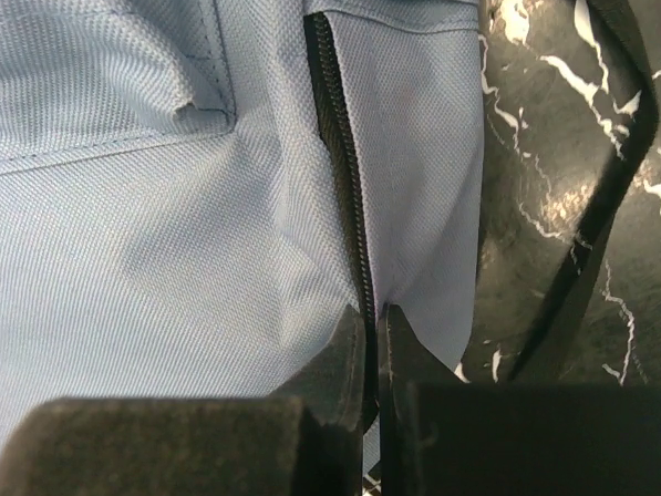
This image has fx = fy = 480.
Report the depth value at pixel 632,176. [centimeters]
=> That's 20.8 cm.
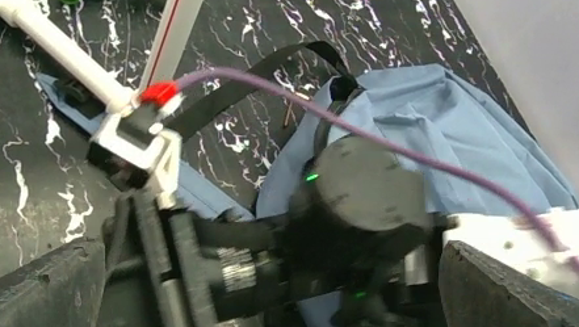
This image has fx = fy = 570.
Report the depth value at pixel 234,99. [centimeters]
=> That's 65.7 cm.
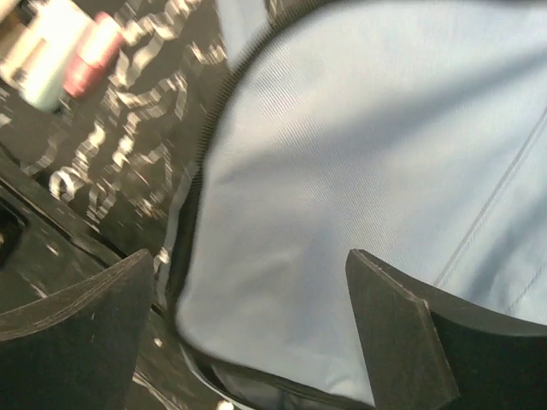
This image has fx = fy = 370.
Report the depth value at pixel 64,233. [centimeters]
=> That's 38.1 cm.
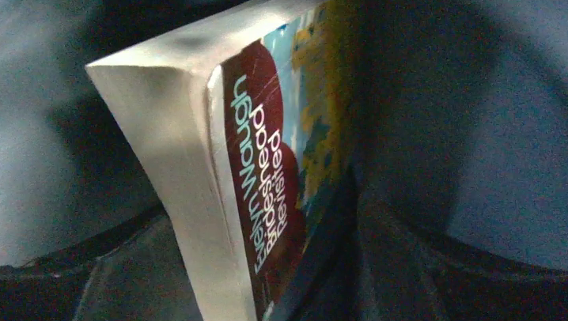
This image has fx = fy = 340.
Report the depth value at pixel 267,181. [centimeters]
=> That's 11.7 cm.
